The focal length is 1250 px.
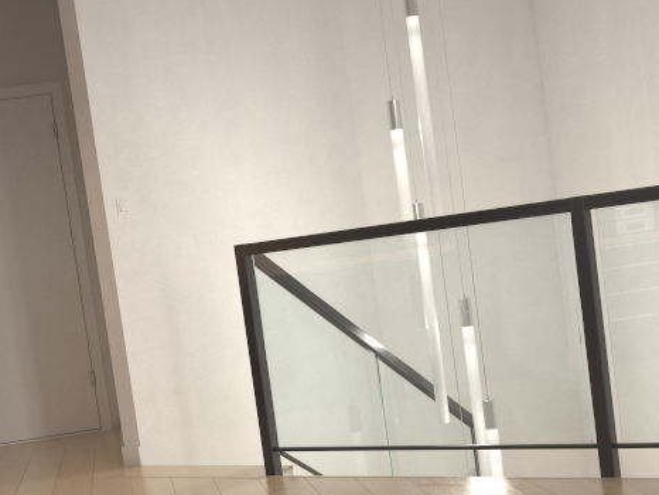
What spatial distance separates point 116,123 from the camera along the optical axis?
6.17 m

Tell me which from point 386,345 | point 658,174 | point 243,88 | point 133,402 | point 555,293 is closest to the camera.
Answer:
point 555,293

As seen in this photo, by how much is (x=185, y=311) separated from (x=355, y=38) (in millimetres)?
2355

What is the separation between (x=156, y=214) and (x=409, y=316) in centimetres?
190

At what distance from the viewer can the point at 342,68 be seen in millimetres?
7846

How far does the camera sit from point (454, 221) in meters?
4.74

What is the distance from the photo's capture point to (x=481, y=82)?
803 cm

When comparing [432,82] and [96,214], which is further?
[432,82]

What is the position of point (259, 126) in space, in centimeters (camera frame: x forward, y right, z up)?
(710, -40, 67)

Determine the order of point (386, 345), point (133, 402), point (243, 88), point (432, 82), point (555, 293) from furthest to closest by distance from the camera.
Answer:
point (432, 82), point (243, 88), point (133, 402), point (386, 345), point (555, 293)

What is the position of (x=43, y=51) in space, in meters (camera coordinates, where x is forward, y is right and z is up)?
(7.57, -1.72, 1.17)

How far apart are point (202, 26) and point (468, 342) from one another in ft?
9.23

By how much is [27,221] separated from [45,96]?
75 cm

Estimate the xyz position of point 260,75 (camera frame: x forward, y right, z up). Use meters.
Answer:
(7.16, -0.39, 0.96)

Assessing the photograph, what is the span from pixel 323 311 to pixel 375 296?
267 millimetres

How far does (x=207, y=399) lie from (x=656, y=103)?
274 centimetres

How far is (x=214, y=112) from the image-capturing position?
6.79m

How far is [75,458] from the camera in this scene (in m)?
6.56

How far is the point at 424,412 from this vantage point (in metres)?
4.90

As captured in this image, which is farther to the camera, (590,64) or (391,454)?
(590,64)

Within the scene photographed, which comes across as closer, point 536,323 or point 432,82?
point 536,323

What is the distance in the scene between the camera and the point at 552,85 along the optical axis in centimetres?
792

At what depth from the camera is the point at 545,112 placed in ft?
26.6
